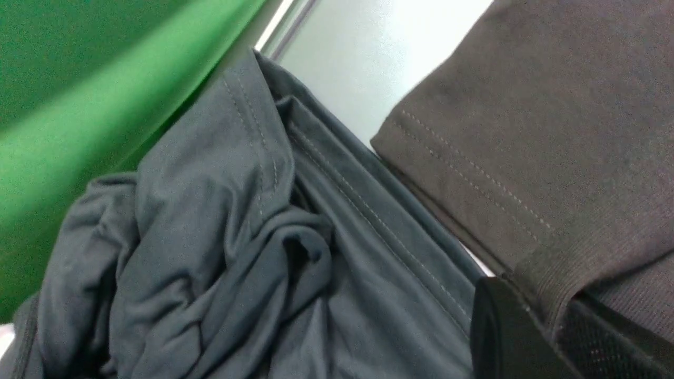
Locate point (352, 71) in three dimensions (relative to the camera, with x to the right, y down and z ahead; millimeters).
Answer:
(6, -58, 222)

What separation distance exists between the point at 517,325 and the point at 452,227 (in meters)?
0.098

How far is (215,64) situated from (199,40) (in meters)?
0.017

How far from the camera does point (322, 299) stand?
0.673 ft

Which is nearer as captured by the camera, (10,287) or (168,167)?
(168,167)

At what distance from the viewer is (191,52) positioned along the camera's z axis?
23.4 cm

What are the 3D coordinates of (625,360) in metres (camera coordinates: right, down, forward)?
(0.050, 0.029, 0.084)

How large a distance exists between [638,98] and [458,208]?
0.239 ft

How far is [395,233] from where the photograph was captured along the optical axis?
0.195 metres

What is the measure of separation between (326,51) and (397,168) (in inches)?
2.78

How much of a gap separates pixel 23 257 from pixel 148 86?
0.110 metres

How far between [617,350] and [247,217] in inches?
5.49

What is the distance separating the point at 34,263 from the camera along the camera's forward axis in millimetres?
249

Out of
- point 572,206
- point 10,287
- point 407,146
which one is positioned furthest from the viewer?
point 10,287

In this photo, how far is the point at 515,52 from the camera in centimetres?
19.0

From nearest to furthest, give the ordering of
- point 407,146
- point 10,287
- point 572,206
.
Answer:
point 572,206 → point 407,146 → point 10,287

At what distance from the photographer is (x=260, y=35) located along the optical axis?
0.812 feet

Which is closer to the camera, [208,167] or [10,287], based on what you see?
[208,167]

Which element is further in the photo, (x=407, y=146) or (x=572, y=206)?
(x=407, y=146)

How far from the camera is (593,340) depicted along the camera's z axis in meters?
0.090

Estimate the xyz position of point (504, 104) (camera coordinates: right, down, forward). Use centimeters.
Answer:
(6.6, -3.6, 19.0)

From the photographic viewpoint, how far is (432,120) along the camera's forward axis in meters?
0.201

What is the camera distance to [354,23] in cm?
22.5
